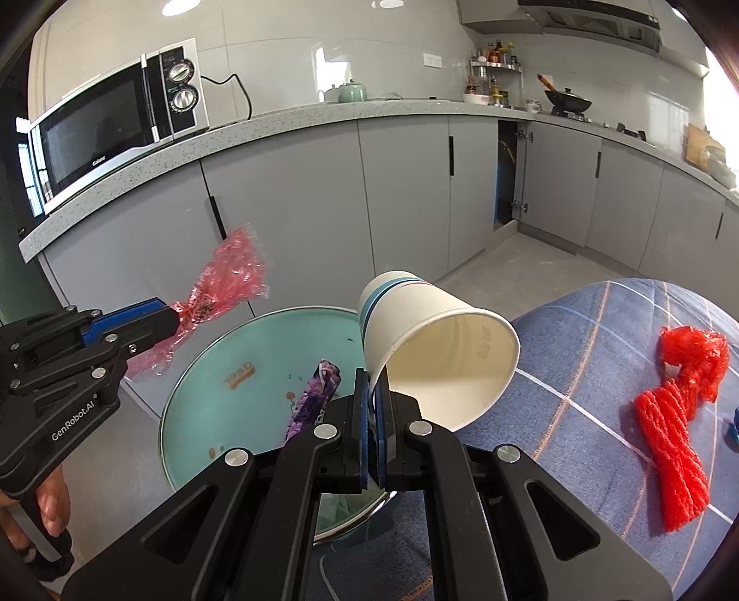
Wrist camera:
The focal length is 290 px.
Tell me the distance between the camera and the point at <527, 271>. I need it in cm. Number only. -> 128.1
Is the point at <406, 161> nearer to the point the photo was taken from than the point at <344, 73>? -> Yes.
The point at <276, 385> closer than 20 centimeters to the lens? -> No.
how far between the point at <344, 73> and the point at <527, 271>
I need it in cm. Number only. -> 133.2
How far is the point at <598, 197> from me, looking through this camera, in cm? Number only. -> 107.1
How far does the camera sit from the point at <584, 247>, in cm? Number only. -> 129.0
